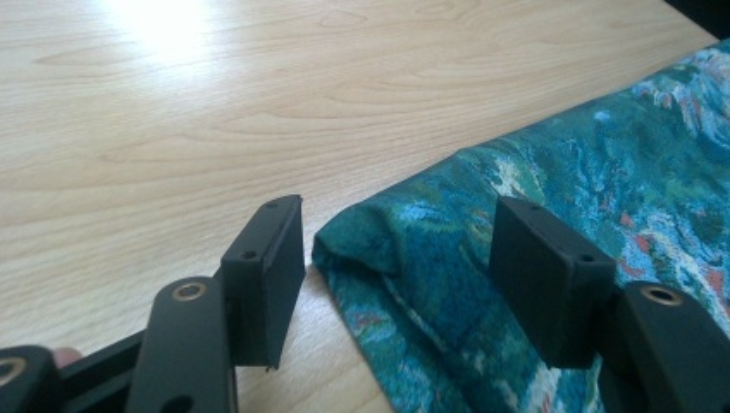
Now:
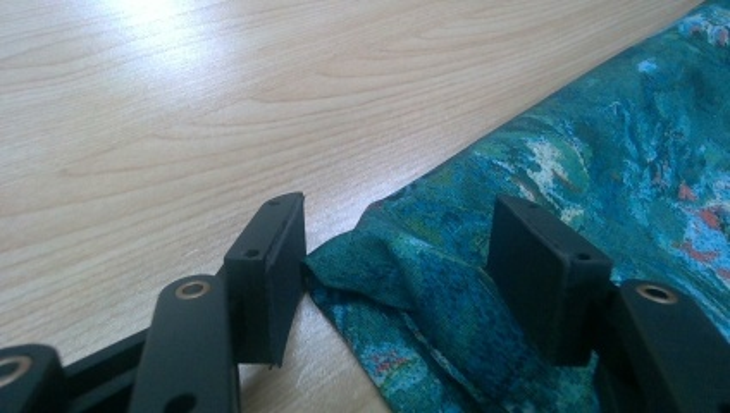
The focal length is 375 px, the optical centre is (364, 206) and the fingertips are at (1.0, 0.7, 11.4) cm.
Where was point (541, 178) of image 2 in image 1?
[502, 189]
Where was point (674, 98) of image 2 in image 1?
[621, 144]
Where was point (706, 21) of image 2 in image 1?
[655, 87]
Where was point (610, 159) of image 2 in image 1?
[563, 184]
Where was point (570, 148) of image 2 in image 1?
[529, 171]
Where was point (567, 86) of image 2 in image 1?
[535, 123]
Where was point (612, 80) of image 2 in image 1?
[572, 122]
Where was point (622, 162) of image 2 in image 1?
[574, 188]
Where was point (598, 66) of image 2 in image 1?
[563, 111]
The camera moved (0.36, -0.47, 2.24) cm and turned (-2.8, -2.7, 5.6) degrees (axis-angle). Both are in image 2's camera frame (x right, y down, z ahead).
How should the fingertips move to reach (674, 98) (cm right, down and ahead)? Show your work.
Match in image 1: (621, 144)
Lens distortion: small
With the camera's turn undone = (621, 144) rotated by (2.8, 2.7, -5.6) degrees = (642, 96)
Shift in x = 642 - 674 = -32 px
Pixels from centre = 642 - 364 = 278 px
Depth = (focal length * move right - pixels from centre * move ahead) / shift = (375 * 0.36 - 278 * 2.24) / (-32) = (135 - 622.72) / (-32) = -487.72 / (-32) = 15.2 cm
Right of the camera = (x - centre x) * depth / focal length = (674 - 364) * 15.2 / 375 = 12.6 cm
Down from the camera = (y - centre y) * depth / focal length = (98 - 206) * 15.2 / 375 = -4.4 cm
Offset = (right, down, depth) - fingertips = (12.6, -4.4, 15.2) - (1.0, 0.7, 11.4) = (11.6, -5.1, 3.8) cm
Is that point where the fingertips would close? no
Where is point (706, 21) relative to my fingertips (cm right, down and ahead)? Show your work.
Match in image 1: (655, 87)
Lens distortion: small
With the camera's turn undone = (655, 87) rotated by (2.8, 2.7, -5.6) degrees = (676, 31)
Shift in x = 676 - 706 = -30 px
Pixels from centre = 676 - 364 = 312 px
Depth = (focal length * move right - pixels from centre * move ahead) / shift = (375 * 0.36 - 312 * 2.24) / (-30) = (135 - 698.88) / (-30) = -563.88 / (-30) = 18.8 cm
Right of the camera: about 17.3 cm
Down from the camera: about -9.4 cm
Offset = (right, down, depth) - fingertips = (17.3, -9.4, 18.8) - (1.0, 0.7, 11.4) = (16.3, -10.1, 7.4) cm
Is that point where the fingertips would close? no
